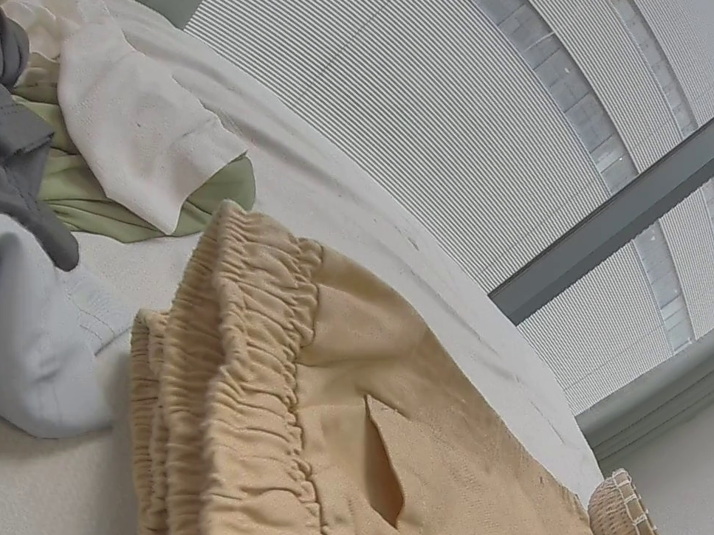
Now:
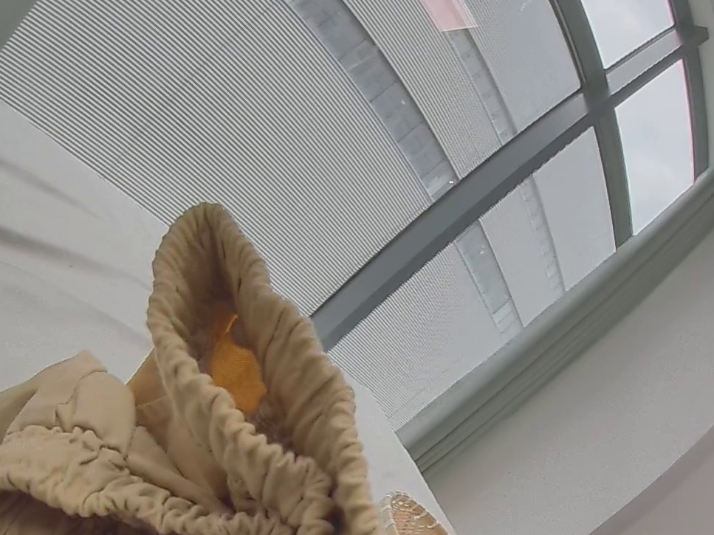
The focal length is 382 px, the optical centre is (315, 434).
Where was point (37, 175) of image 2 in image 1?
[276, 112]
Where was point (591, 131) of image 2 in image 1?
out of view
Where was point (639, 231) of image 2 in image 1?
out of view
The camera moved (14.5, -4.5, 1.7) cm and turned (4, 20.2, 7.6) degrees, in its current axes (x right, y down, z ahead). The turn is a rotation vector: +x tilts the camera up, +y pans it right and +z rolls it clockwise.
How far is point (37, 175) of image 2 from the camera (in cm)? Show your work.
In image 1: (276, 112)
Lens distortion: too large to triangulate
Depth by eye ≈ 45.7 cm
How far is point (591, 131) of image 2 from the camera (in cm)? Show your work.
In image 1: out of view, so can't triangulate
Depth by eye ≈ 106.0 cm
